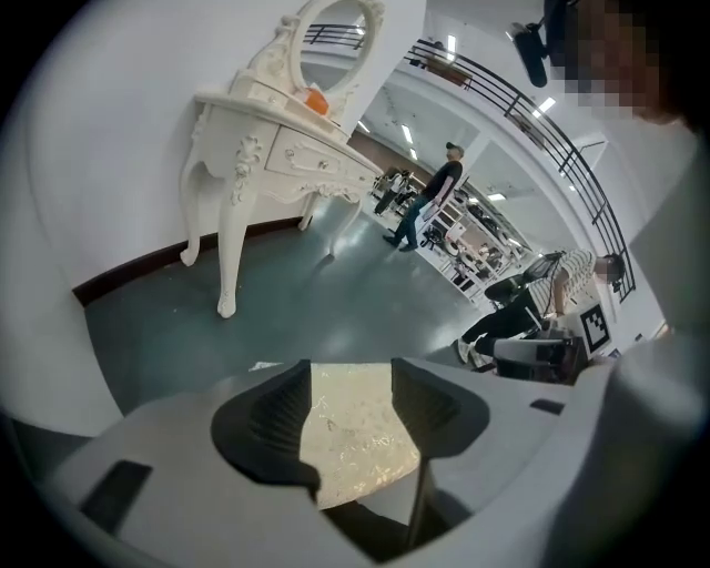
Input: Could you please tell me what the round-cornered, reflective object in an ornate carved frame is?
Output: It is an oval mirror.
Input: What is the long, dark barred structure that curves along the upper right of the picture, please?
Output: It is a metal railing along an upper level.
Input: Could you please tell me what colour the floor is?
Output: The floor is a dark greenish grey.
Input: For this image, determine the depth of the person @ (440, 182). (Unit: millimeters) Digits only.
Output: 1935
